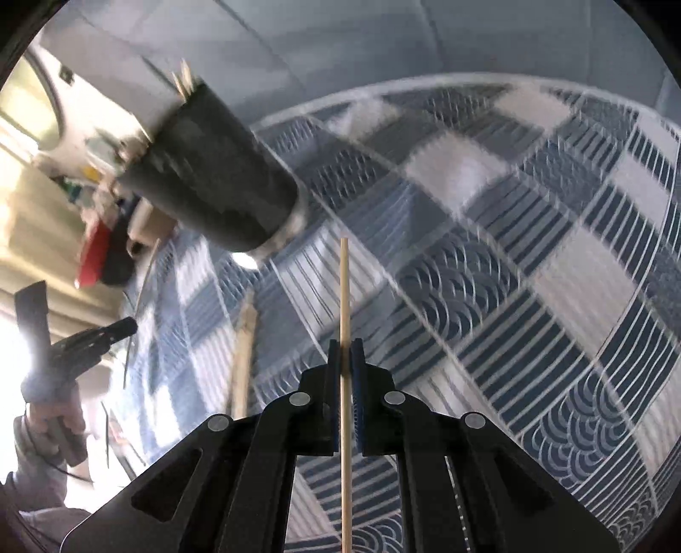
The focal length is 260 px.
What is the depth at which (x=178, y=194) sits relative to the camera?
0.534 feet

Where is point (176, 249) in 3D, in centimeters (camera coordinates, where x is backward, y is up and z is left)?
(-36.4, 5.6, 26.4)

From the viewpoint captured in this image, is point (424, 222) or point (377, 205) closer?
point (424, 222)

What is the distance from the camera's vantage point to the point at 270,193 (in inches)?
8.46

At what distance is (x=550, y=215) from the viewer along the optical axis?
14.9 cm

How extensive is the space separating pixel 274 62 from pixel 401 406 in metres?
0.406

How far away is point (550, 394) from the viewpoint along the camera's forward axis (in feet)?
0.375

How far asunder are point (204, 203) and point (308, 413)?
0.176 m

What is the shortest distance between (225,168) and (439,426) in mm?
202

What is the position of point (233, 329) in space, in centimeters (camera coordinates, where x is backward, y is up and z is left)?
(-24.4, -4.6, 10.6)

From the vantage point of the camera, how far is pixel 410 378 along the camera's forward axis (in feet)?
0.527

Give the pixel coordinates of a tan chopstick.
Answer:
[345,289]

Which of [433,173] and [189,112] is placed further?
[433,173]

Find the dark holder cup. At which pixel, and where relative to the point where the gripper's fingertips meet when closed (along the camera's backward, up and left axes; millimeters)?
[213,187], offset (-44, 109, 97)

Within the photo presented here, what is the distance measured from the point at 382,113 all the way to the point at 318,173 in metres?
0.112

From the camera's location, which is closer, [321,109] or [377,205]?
[377,205]

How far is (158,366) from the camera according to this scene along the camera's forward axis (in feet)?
0.956

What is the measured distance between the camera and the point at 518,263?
152 mm

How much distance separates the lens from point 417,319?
0.565 ft
